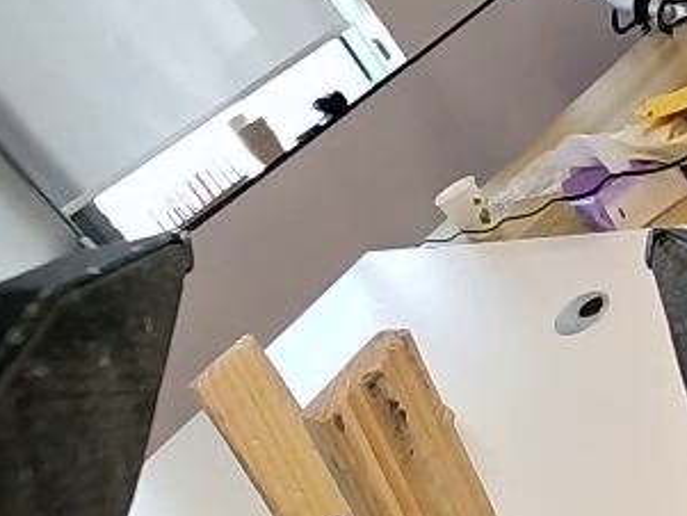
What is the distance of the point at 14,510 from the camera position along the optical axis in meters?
0.068

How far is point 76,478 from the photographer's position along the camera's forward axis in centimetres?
7.6

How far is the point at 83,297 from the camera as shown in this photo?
0.248 feet

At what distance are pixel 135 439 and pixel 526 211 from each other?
92.8cm

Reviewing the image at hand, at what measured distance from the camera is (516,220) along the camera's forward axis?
96.3 cm

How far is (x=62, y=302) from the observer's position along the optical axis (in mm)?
73

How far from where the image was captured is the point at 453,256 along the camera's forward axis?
3.236ft

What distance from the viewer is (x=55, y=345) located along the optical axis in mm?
72

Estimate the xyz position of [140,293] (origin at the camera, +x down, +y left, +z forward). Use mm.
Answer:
(4, 24, 87)

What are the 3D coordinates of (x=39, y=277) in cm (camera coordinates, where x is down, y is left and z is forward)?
(0.2, 3.2, 7.8)

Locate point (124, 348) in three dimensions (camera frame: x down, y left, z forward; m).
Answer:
(0.010, 0.025, 0.083)

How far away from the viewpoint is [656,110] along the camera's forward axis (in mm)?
718

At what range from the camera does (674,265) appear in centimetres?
9.1
